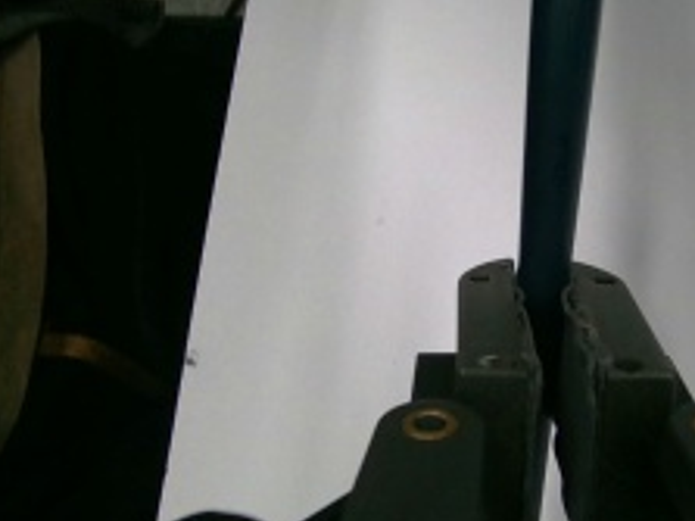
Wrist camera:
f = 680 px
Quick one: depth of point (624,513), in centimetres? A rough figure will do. Looks like 7 cm.
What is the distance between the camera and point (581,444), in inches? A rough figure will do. About 3 in.
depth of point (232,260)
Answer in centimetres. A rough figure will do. 18 cm from the camera.
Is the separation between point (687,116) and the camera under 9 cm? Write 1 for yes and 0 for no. 0
